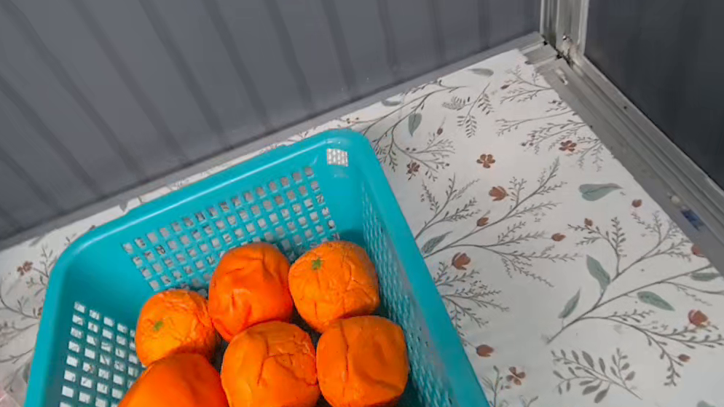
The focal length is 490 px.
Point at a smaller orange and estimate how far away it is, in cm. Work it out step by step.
Location: (270, 357)
Endpoints: (222, 384), (315, 360)
Apparent span = √((315 − 222)² + (384 − 360)²) = 96 px
Physical span ≈ 6.4 cm
Distance from the camera = focal length × physical span / apparent span = 490 × 6.4 / 96 = 32.7 cm
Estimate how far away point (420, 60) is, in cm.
61.1
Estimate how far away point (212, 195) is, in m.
0.404
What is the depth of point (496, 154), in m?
0.484
